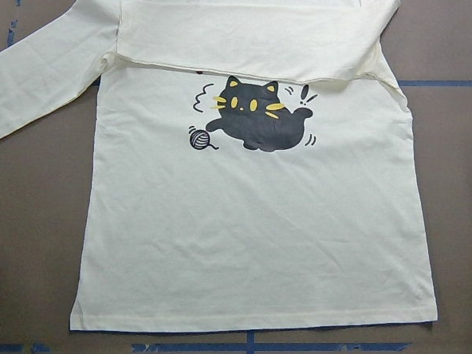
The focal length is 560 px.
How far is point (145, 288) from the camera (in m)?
0.781
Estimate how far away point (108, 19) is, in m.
0.925
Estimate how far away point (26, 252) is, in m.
0.796
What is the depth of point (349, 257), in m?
0.799
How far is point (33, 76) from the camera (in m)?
0.896
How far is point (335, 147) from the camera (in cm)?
85.4
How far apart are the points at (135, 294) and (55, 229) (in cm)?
15.5
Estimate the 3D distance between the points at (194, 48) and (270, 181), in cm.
26.1
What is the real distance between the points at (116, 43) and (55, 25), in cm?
11.9
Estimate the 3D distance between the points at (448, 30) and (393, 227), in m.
0.358
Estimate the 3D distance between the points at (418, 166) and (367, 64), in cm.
18.3
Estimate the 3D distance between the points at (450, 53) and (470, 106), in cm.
9.9
